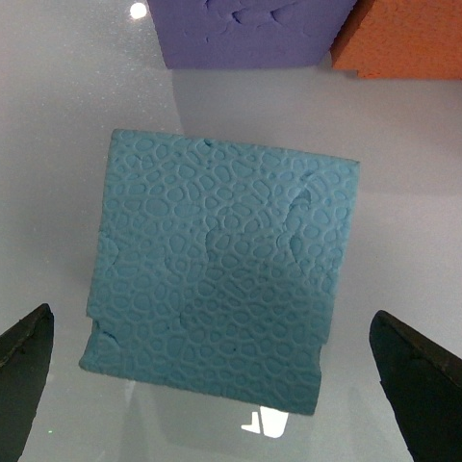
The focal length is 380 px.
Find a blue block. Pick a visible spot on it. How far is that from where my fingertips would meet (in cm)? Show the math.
Where the fingertips would meet: pixel (210, 321), depth ≈ 10.0 cm
Blue block: pixel (223, 235), depth ≈ 9.1 cm
Ahead = object depth − fingertip depth = 9.1 − 10.0 = -0.9 cm
Right of the fingertips ≈ 0.2 cm
Down from the fingertips ≈ -2.3 cm
Straight-line distance = √(ahead² + right² + down²) = √((-0.9)² + 0.2² + (-2.3)²) = 2.5 cm
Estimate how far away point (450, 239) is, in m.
0.142
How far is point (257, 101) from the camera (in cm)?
14.7
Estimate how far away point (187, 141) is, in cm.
9.2
